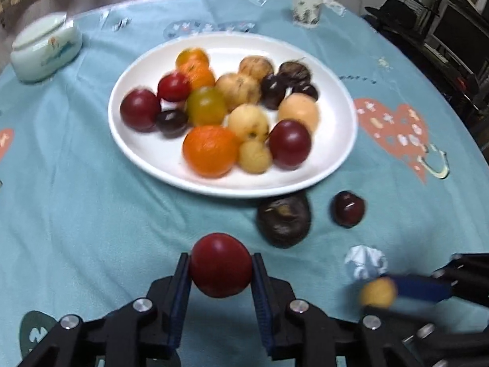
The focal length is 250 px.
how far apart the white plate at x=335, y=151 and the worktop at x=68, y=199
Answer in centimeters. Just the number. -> 24.8
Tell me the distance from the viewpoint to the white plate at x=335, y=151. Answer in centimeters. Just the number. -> 20.5
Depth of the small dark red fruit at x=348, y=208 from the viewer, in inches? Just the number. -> 7.2
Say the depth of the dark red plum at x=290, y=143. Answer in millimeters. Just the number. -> 185
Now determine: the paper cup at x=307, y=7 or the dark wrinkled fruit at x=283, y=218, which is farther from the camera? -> paper cup
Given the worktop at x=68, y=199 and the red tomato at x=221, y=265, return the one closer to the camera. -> red tomato
